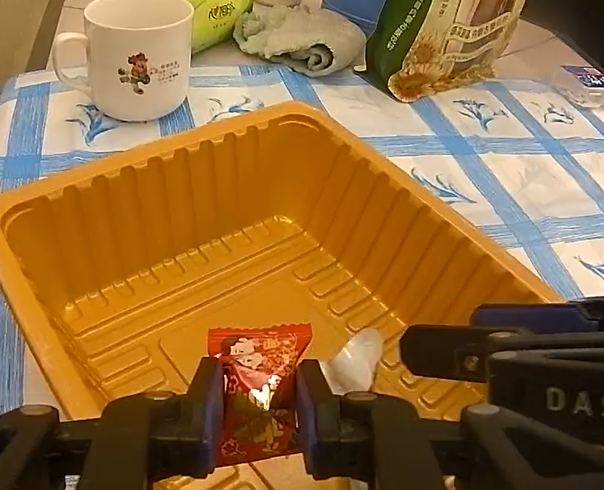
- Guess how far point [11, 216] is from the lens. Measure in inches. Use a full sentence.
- Seen from the camera, point [11, 216] lies at a depth of 9.5 inches.
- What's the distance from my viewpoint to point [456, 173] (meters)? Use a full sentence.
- From where the picture was taken, point [456, 173] is about 0.445 meters away.
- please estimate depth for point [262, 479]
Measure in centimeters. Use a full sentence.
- Point [262, 479] has a depth from the camera of 23.7 centimeters.
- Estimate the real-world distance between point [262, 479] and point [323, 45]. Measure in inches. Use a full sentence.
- Going straight from point [262, 479] to point [323, 45] covers 15.5 inches.
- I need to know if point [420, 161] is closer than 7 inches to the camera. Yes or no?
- no
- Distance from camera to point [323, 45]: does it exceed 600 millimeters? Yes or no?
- no
